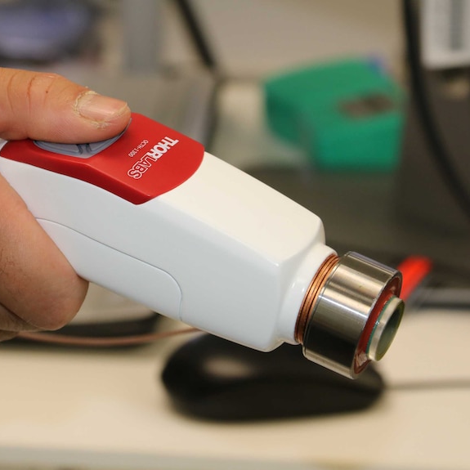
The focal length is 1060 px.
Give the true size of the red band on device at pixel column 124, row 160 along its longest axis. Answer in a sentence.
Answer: Physically, the red band on device at pixel column 124, row 160 is about 2.4 inches in length.
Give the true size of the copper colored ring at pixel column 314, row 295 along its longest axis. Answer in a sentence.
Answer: Physically, the copper colored ring at pixel column 314, row 295 is about 1.1 inches in length.
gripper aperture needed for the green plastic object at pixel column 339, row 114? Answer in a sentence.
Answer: Edge to edge, the green plastic object at pixel column 339, row 114 spans 3.3 inches.
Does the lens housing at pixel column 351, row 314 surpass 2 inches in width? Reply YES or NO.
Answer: NO.
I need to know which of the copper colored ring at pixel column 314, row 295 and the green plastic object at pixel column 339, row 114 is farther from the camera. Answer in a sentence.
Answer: Seen from the camera, of the copper colored ring at pixel column 314, row 295 and the green plastic object at pixel column 339, row 114 the further one is the green plastic object.
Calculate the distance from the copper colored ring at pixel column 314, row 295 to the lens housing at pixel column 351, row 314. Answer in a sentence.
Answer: A string stretched from the copper colored ring at pixel column 314, row 295 to the lens housing at pixel column 351, row 314 would measure 0.5 inches.
